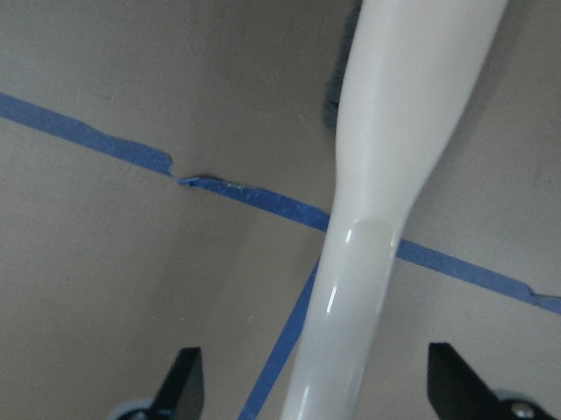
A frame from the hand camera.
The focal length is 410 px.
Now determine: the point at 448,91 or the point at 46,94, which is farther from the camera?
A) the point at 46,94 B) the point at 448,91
A)
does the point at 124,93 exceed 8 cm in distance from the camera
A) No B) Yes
B)
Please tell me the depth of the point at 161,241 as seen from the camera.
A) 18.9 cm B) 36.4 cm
A)
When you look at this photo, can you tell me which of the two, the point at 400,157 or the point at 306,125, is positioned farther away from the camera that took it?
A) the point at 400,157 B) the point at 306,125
B)
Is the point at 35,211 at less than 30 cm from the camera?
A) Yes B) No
A)
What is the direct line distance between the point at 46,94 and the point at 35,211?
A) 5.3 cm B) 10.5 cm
A)
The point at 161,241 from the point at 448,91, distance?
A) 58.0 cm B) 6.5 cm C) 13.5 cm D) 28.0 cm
C)
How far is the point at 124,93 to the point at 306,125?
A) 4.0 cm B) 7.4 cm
B)
